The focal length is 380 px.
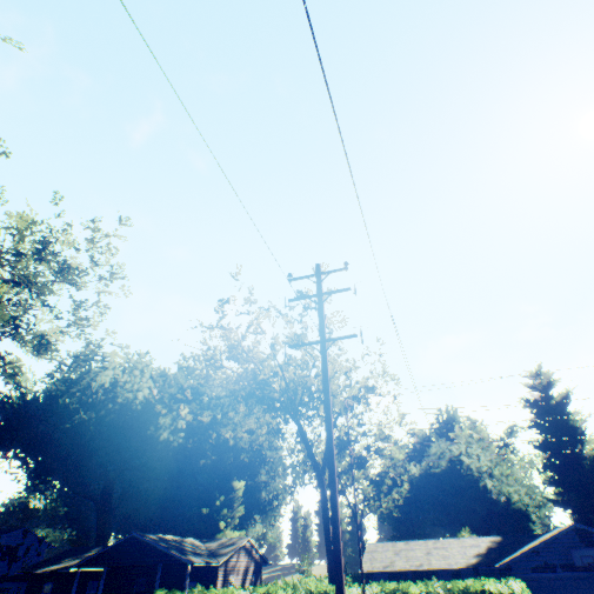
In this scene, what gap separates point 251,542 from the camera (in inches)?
1495

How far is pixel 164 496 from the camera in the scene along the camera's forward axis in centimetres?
5493

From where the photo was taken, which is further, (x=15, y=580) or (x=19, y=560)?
(x=19, y=560)

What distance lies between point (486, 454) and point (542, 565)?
130ft

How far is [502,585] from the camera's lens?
17486 millimetres

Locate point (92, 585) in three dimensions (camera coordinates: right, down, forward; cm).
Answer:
(-2332, 3308, 4243)

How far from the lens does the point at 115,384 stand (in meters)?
57.7

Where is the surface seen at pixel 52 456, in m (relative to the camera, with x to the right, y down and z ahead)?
(-34.37, 22.78, 53.04)

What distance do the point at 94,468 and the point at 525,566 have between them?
166 feet

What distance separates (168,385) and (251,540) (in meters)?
37.4

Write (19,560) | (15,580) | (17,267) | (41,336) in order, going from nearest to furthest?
1. (41,336)
2. (17,267)
3. (15,580)
4. (19,560)

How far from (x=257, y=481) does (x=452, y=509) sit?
31863mm

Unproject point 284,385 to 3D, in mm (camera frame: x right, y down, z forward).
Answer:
(-1336, 9389, 38918)

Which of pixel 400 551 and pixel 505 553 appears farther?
pixel 400 551

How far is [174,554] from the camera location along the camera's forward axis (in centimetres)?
2848

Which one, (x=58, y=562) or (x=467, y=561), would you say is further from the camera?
(x=58, y=562)

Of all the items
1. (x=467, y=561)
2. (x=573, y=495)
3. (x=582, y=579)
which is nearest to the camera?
(x=582, y=579)

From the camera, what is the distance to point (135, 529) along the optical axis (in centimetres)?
6101

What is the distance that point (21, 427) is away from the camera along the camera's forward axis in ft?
186

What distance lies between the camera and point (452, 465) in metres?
56.5

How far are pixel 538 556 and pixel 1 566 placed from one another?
6422 centimetres

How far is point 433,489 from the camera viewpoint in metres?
57.5

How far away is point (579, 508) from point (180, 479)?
4817 cm
